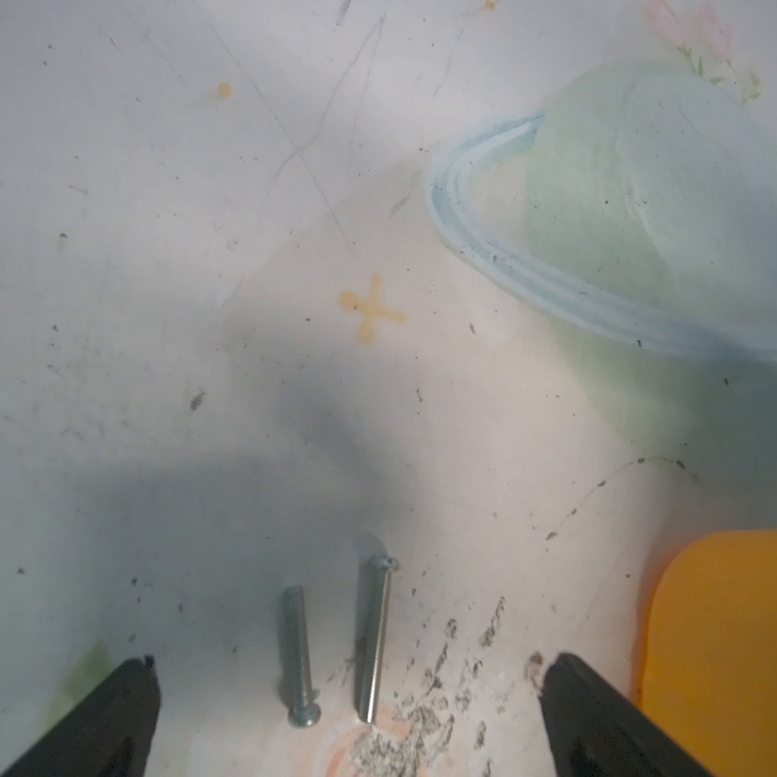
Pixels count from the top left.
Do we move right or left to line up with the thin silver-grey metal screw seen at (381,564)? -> To center on the thin silver-grey metal screw seen at (381,564), the arm must translate right.
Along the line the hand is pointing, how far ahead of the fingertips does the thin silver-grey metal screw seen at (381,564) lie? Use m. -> In the gripper's forward direction, the gap from the tips to the thin silver-grey metal screw seen at (381,564) measures 0.038 m.
